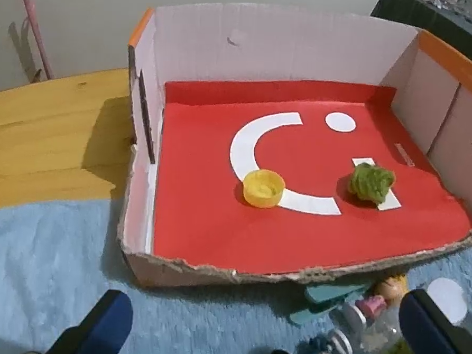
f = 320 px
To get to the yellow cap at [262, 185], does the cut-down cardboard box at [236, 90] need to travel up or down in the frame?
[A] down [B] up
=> [A]
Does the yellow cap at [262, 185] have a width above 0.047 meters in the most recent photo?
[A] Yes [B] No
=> [B]
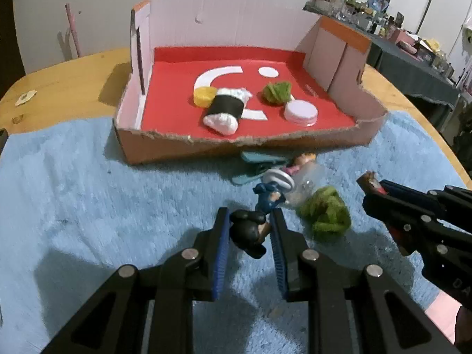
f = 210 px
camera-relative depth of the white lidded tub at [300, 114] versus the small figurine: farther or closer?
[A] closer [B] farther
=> [B]
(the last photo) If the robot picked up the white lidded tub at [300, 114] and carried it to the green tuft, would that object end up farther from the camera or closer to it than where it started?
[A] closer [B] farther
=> [A]
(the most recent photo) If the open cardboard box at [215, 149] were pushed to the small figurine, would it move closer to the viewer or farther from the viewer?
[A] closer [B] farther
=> [A]
